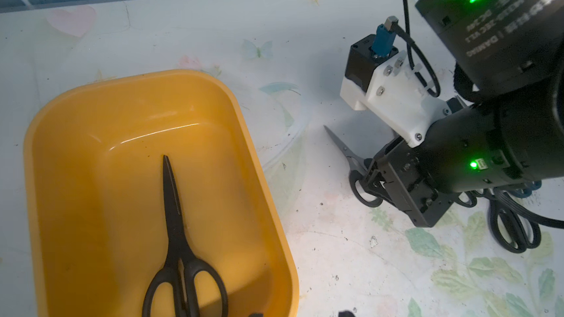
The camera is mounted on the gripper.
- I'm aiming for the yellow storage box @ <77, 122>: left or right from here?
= left
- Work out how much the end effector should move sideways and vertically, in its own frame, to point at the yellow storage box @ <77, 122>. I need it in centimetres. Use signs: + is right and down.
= [-19.8, -4.9]
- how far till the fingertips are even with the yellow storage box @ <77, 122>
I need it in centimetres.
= 13.8
